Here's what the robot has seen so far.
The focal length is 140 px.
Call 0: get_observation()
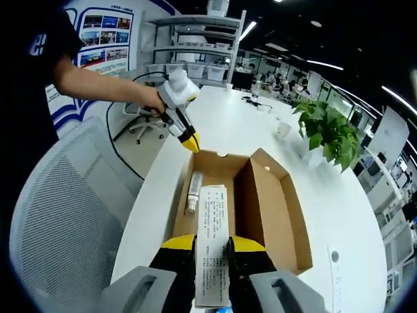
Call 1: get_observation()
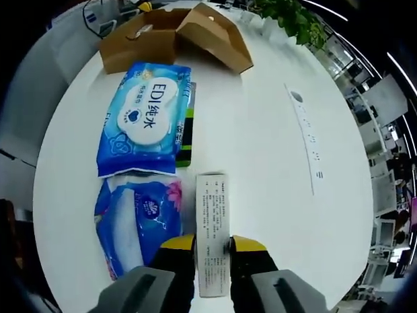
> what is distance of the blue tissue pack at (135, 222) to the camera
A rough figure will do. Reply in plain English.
That's 0.1 m.
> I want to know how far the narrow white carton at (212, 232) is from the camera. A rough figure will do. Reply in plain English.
I'd estimate 0.1 m.
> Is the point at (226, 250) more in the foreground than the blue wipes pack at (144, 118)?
yes
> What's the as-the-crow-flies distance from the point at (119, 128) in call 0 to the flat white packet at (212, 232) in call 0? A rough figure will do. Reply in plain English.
About 2.2 m, straight-line.
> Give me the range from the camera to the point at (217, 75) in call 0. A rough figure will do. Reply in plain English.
2.0 m, roughly.
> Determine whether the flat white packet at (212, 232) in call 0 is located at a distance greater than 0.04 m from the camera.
yes
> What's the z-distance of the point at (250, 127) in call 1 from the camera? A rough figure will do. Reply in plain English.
It's about 0.2 m away.
